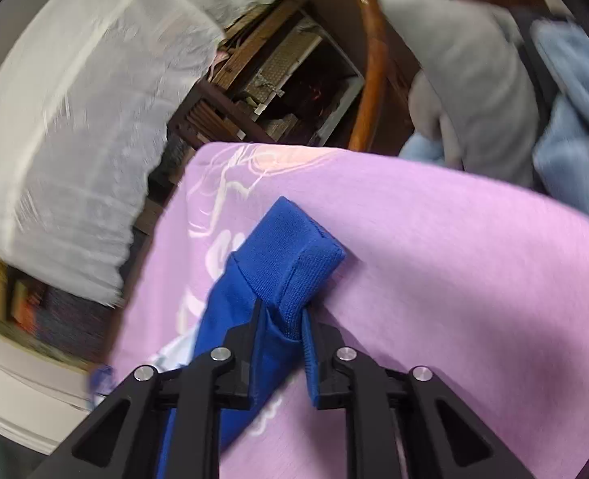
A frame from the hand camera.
Prompt: What's the camera depth reading for the surface at (368, 164)?
Response: 5.0 in

Prompt: Find the distance between the surface at (155, 126) and the camera.
Response: 32.8 in

Prompt: Next: the surface at (159, 292) or the surface at (258, 90), which is closer to the camera?
Response: The surface at (159, 292)

